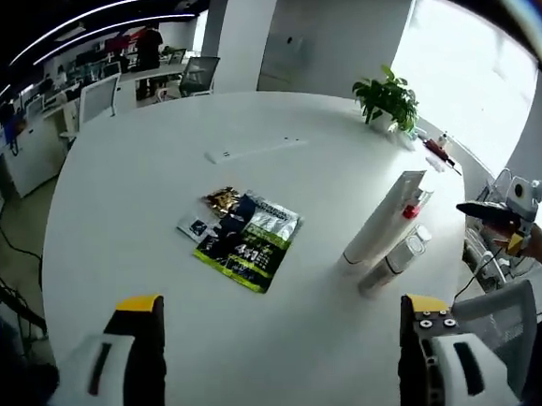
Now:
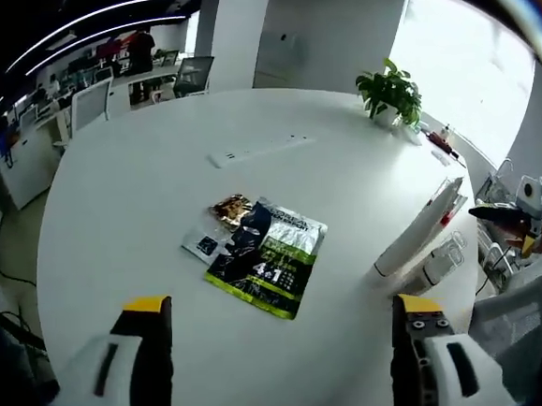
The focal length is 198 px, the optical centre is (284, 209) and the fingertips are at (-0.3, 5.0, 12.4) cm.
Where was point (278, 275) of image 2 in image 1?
[255, 255]
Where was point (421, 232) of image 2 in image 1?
[380, 222]
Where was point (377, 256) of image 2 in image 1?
[346, 245]
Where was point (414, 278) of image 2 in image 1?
[378, 266]
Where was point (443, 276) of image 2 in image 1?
[405, 265]
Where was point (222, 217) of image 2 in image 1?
[213, 205]
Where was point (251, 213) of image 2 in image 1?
[238, 203]
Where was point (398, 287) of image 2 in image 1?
[366, 275]
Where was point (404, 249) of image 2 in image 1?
[368, 238]
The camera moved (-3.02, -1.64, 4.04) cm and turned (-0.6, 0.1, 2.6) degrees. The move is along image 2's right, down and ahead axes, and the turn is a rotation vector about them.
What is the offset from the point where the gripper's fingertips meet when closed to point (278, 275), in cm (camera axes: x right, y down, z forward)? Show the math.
Same point in image 1: (255, 255)
Lens distortion: small
Without the rotation = (255, 255) rotated by (0.6, -0.1, -2.6) degrees = (257, 254)
Disparity in x = 257 - 278 = -21 px
Pixels from centre = 257 - 284 = -27 px
Depth = (focal length * move right - pixels from centre * move ahead) / disparity = (198 * (-3.02) - (-27) * 4.04) / (-21) = (-597.96 - (-109.08)) / (-21) = -488.88 / (-21) = 23.3 cm
Right of the camera ≈ -0.8 cm
Down from the camera ≈ 8.0 cm
Offset = (right, down, depth) - fingertips = (-0.8, 8.0, 23.3) - (-0.3, 5.0, 12.4) = (-0.5, 3.0, 10.9) cm
Between the fingers? no
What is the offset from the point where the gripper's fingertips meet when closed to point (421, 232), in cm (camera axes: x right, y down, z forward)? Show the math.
Same point in image 1: (380, 222)
Lens distortion: too large to triangulate
Estimated depth ≈ 16.1 cm
Right of the camera ≈ 13.6 cm
Down from the camera ≈ 2.3 cm
Offset = (right, down, depth) - fingertips = (13.6, 2.3, 16.1) - (-0.3, 5.0, 12.4) = (13.9, -2.7, 3.7) cm
Between the fingers? no
